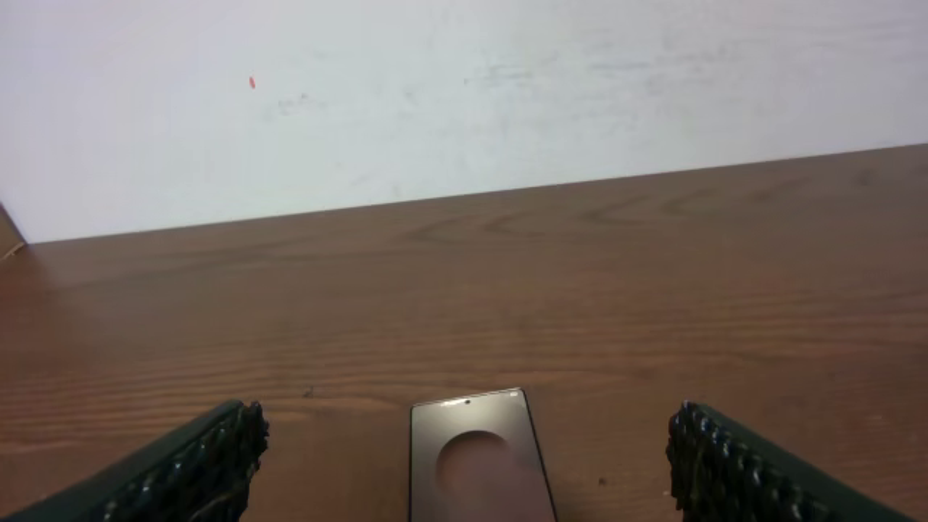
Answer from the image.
How far should the hand move laterally to line up with the phone? Give it in centimeters. Use a full sentence.

The left-right offset of the phone with respect to the end effector is 0.7cm right.

If I'm looking through this camera, how far away is the phone? Give it in centimeters. Use a full sentence.

The camera depth at the phone is 26.7cm.

Looking through the gripper camera, what's the vertical distance between the gripper's aim line and the phone? Give it in centimeters. Use a full sentence.

From the hand camera's perspective, the phone is offset from the gripper centerline by 15.7cm down.

